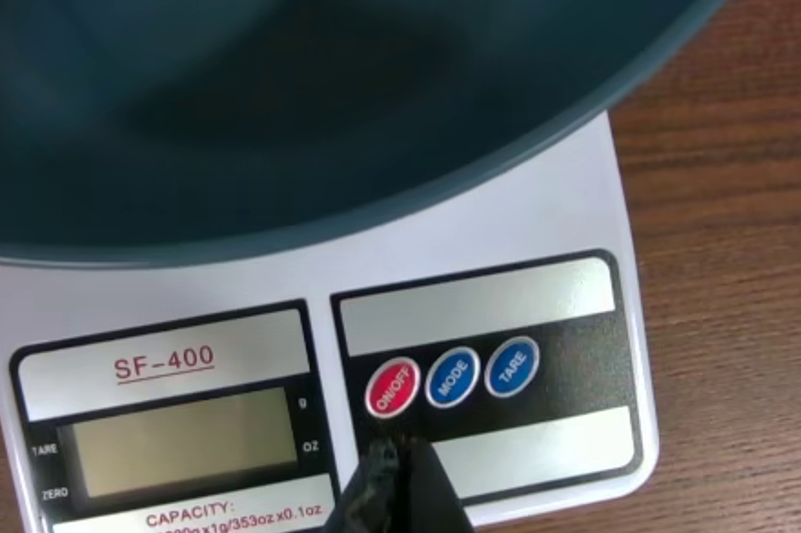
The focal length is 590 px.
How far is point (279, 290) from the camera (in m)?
0.137
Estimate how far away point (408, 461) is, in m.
0.084
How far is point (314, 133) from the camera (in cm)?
11.4
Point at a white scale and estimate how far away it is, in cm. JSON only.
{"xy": [202, 382], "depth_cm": 13.7}
